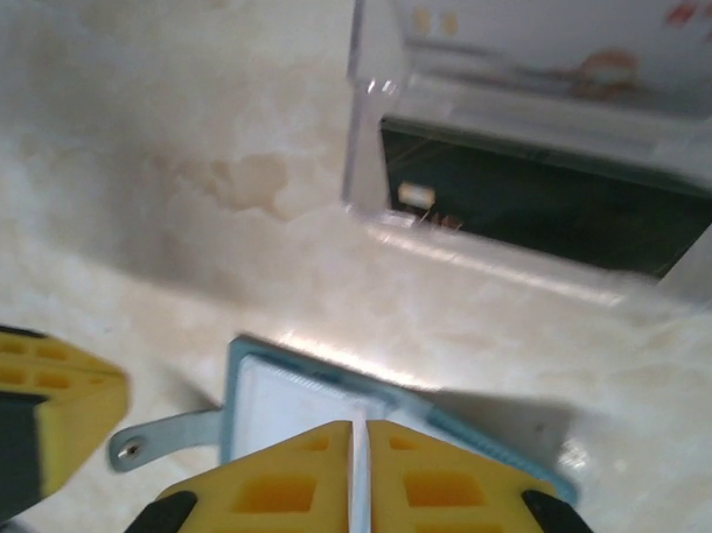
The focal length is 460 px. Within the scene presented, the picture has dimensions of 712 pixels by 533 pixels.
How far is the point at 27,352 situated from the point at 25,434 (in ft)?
0.113

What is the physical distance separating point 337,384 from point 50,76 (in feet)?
0.718

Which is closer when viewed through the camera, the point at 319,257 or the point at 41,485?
the point at 41,485

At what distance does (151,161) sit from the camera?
0.224m

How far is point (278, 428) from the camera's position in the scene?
0.211 metres

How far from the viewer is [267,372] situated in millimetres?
209

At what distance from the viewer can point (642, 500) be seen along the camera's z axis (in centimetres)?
16.4

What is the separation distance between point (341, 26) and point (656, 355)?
0.165 metres

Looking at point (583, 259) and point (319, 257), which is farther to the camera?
point (319, 257)

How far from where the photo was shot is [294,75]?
18.7 centimetres

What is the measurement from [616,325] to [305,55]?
0.155 m

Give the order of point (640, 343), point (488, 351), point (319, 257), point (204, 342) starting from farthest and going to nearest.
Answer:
point (204, 342) → point (319, 257) → point (488, 351) → point (640, 343)

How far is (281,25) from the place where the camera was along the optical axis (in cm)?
18.6

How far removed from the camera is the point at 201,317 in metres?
0.228

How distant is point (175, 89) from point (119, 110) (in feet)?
0.122

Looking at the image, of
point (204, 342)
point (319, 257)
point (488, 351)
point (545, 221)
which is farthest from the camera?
point (204, 342)

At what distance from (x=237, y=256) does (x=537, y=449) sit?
151 mm

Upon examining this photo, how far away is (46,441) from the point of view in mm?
139

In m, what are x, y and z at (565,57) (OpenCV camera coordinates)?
(0.052, -0.052, 0.114)

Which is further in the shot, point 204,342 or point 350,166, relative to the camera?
point 204,342

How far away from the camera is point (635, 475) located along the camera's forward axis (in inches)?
6.43

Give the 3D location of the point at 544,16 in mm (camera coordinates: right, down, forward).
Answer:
(44, -58, 105)

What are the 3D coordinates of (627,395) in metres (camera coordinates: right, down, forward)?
(0.096, 0.046, 0.160)
